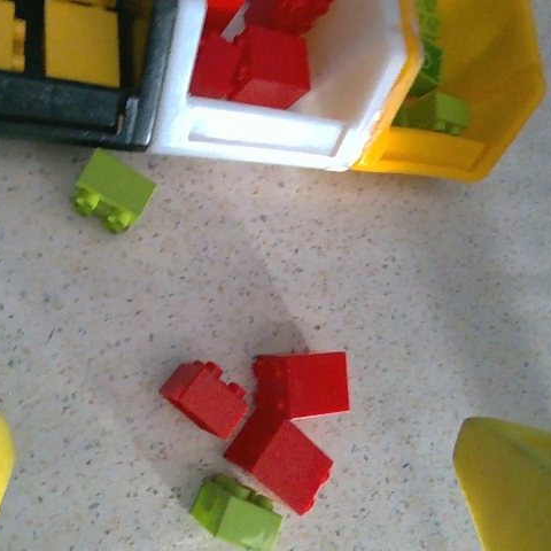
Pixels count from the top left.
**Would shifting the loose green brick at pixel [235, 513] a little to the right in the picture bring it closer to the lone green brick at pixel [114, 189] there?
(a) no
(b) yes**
(a)

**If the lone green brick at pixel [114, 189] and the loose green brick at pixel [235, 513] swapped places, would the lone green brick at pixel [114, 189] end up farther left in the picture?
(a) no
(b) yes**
(a)

